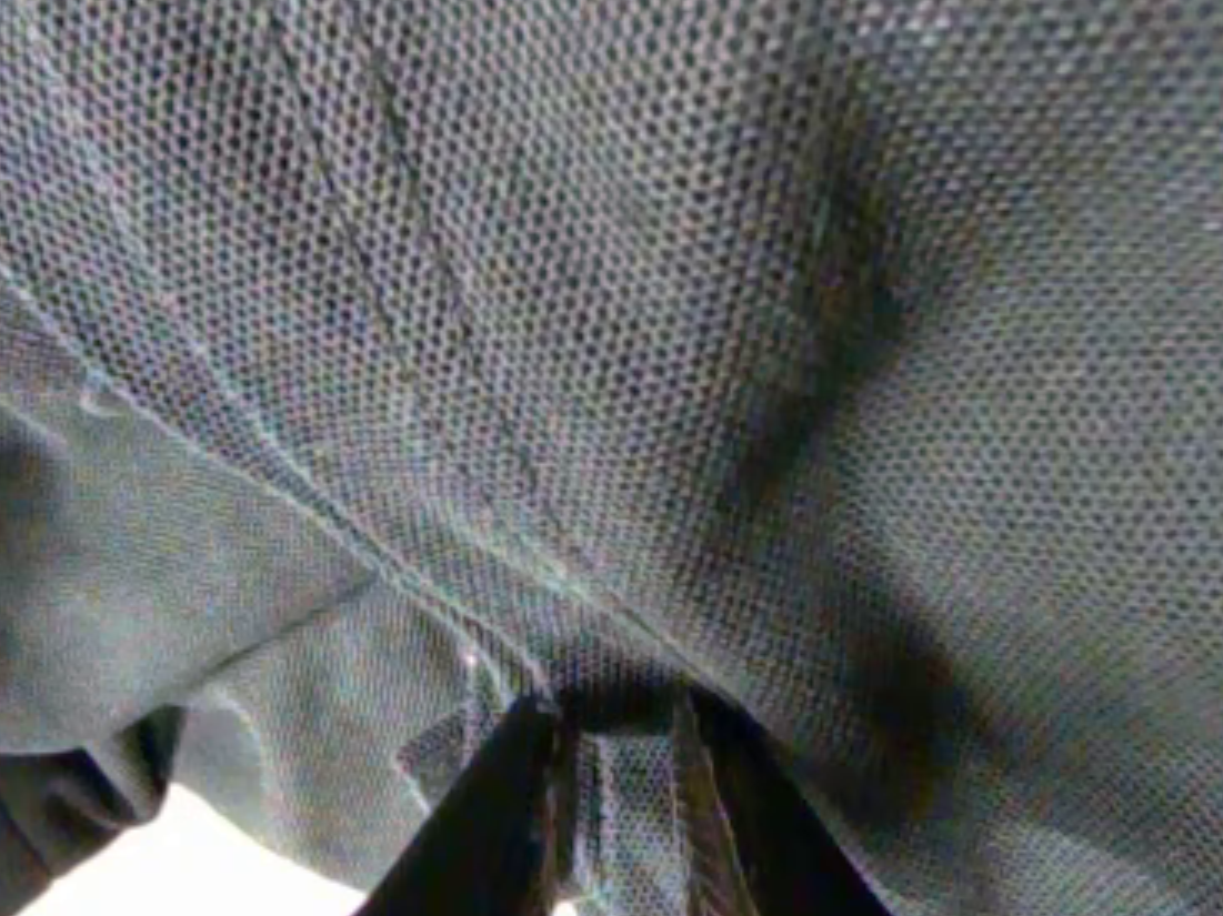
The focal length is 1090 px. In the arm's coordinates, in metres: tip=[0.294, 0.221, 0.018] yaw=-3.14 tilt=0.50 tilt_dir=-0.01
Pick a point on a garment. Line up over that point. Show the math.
Garment: pixel (851, 254)
Going straight down, the gripper lands at: (620, 746)
Error right in the picture ≈ 0.016 m
Error up in the picture ≈ 0.048 m
Picture right, in the arm's axes = (cos(yaw), sin(yaw)) = (cos(-3.14), sin(-3.14)) = (-1.000, -0.002)
Picture up, in the arm's axes = (-sin(yaw), cos(yaw)) = (0.002, -1.000)
Move = error right × picture right + error up × picture up = 0.016 × (-1.000, -0.002) + 0.048 × (0.002, -1.000) = (-0.016, -0.048) m
Goal = tip + move = (0.294, 0.221) + (-0.016, -0.048) = (0.278, 0.173) m
Length of the move = √((-0.016)² + (-0.048)²) = 0.051 m
Lined up before moving (within 0.02 m)? 0.051 ≥ 0.02, so no
